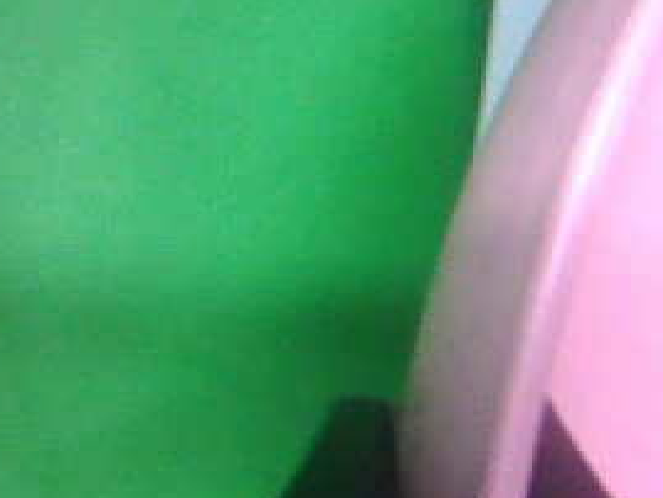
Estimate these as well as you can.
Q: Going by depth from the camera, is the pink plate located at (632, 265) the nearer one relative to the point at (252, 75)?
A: yes
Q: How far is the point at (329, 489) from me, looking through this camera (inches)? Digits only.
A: 3.9
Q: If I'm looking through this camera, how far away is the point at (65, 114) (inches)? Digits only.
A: 6.6
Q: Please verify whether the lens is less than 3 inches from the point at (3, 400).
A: no
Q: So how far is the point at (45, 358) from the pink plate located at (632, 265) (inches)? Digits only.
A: 3.3
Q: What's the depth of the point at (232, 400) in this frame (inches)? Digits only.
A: 7.2
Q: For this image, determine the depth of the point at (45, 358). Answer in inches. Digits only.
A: 6.8
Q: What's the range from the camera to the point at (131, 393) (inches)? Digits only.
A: 7.0
